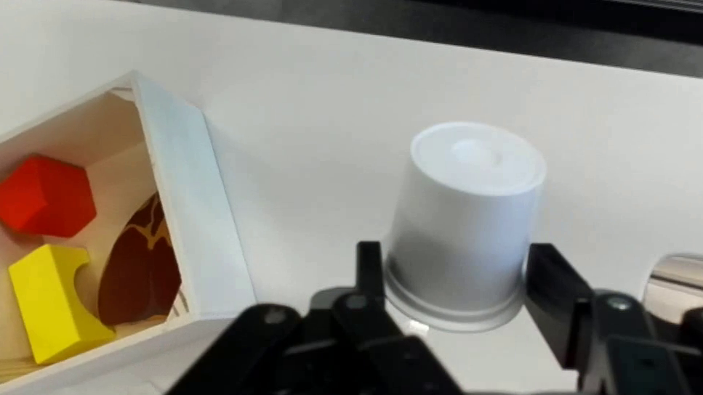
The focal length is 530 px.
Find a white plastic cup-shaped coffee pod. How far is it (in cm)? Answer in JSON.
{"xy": [468, 229], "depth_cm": 13.8}
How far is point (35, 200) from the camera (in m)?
0.300
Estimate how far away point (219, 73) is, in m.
0.329
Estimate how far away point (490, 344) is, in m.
0.265
